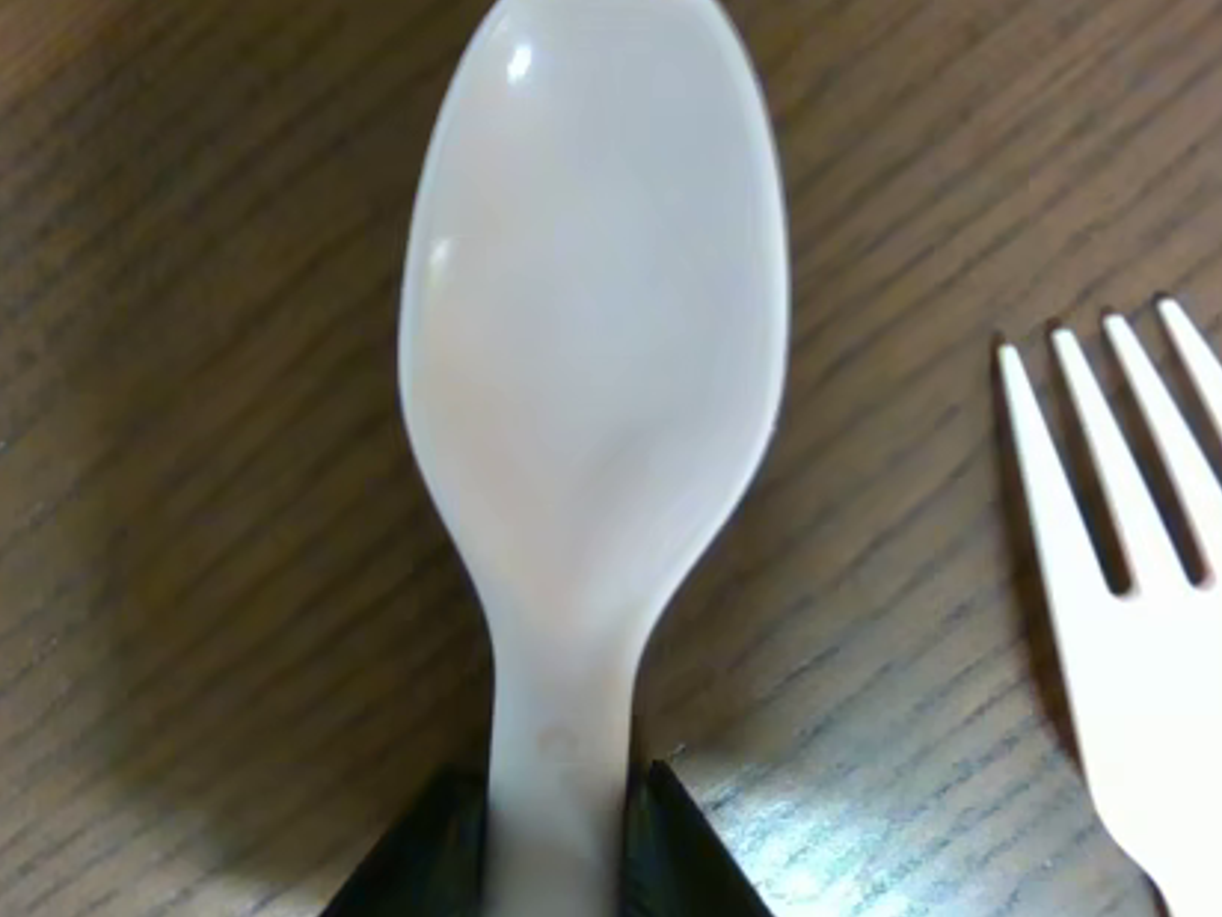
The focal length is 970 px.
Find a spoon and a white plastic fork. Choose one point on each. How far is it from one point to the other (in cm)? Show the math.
Spoon: at (591, 345), depth: about 8.0 cm
White plastic fork: at (1217, 666), depth: about 8.6 cm
Difference across the image: about 6.4 cm
Depth difference = 8.6 - 8.0 = 0.6 cm
Straight-line distance = sqrt(difference across the image^2 + depth difference^2) = sqrt(6.4^2 + 0.6^2) = 6.4 cm
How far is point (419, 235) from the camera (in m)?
0.080
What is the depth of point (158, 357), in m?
0.088
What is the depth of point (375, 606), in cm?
9.1
